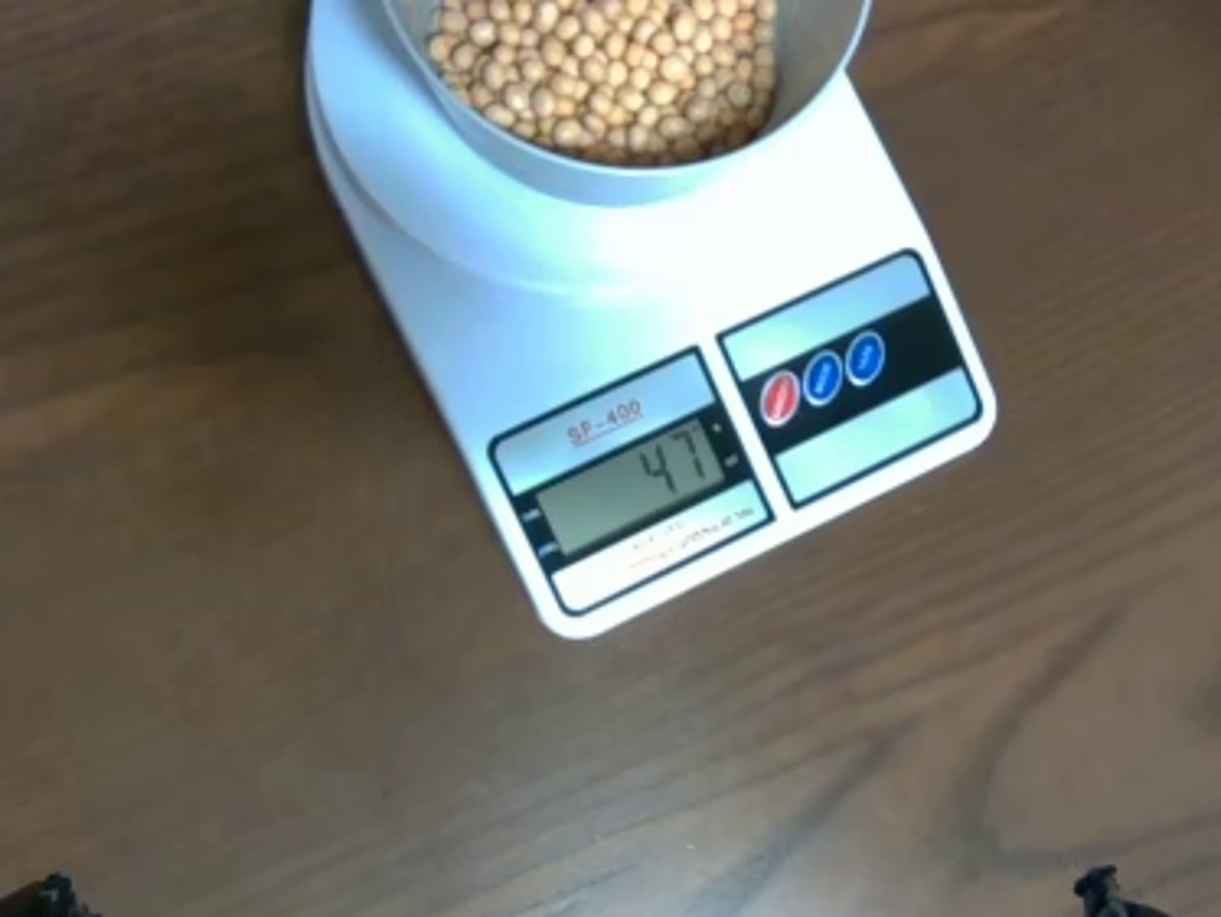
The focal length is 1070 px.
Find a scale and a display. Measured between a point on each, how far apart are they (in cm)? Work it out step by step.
Scale: pixel (697, 354), depth: about 30.4 cm
Display: pixel (651, 474), depth: about 30.3 cm
Offset in the image plane: about 3.7 cm
Depth offset = 30.4 - 30.3 = 0.1 cm
Distance = sqrt(offset in the image plane^2 + depth offset^2) = sqrt(3.7^2 + 0.1^2) = 3.7 cm
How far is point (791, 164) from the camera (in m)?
0.308
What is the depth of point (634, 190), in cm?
25.1
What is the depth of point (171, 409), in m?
0.307
